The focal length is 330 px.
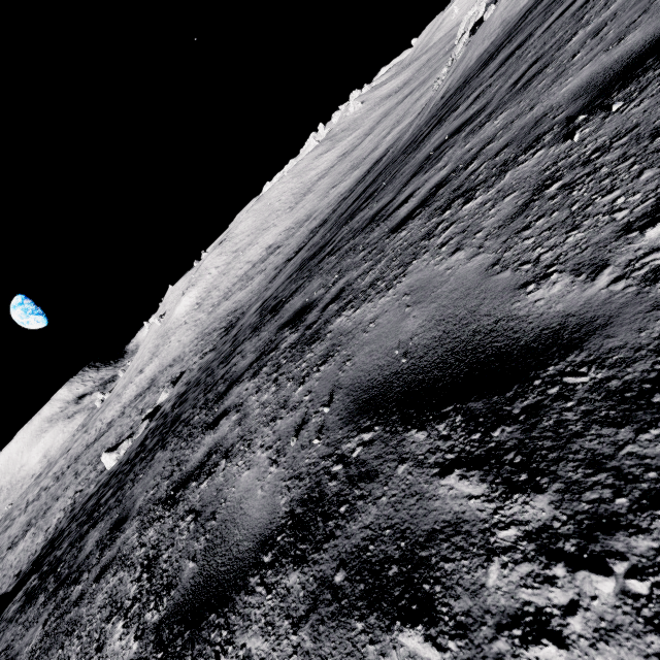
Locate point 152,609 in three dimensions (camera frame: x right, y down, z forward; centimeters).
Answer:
(-115, 181, 214)

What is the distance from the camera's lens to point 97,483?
24250mm

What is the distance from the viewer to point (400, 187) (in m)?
6.14

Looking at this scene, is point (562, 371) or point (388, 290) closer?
point (562, 371)

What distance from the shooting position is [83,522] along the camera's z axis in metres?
9.77

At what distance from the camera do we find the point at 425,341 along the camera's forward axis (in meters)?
1.79

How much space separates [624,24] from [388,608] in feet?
14.6

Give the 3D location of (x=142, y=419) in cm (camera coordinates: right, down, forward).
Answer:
(-1686, 804, 2973)

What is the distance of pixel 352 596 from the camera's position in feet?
3.52

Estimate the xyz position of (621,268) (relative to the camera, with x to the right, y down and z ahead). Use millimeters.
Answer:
(997, -210, 1130)

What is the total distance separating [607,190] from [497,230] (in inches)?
23.1

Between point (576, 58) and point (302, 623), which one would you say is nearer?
point (302, 623)

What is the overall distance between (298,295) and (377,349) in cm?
485

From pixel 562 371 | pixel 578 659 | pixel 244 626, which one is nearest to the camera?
pixel 578 659

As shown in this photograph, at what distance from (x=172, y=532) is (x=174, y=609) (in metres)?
1.05

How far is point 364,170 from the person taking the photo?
36.5m

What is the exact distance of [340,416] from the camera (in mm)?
1949

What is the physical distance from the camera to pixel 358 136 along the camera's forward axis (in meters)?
62.4

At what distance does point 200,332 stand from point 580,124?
50078mm

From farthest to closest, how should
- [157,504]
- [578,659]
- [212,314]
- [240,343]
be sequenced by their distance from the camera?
1. [212,314]
2. [240,343]
3. [157,504]
4. [578,659]

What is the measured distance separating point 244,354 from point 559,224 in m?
6.34

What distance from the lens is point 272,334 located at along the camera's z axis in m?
5.97

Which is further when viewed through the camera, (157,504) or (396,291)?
(157,504)
